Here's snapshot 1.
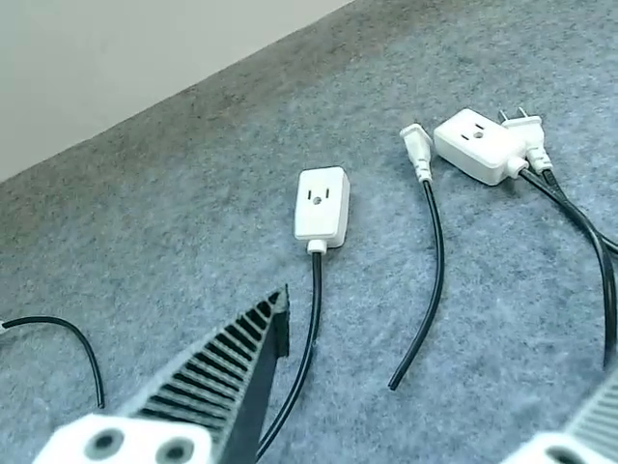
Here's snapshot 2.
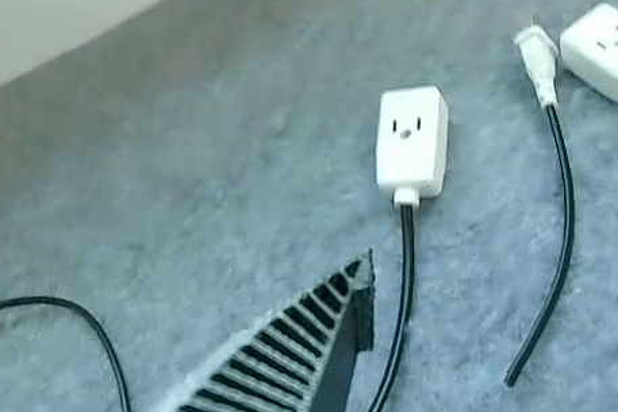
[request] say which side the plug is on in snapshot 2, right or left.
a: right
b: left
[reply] a
